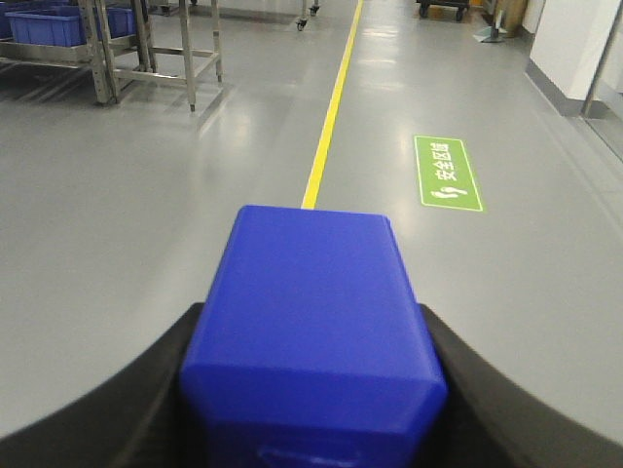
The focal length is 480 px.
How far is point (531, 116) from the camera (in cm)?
307.8
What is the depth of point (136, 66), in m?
3.419
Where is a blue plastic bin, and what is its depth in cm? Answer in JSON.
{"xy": [310, 370], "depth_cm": 8.5}
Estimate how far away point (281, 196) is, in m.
2.095
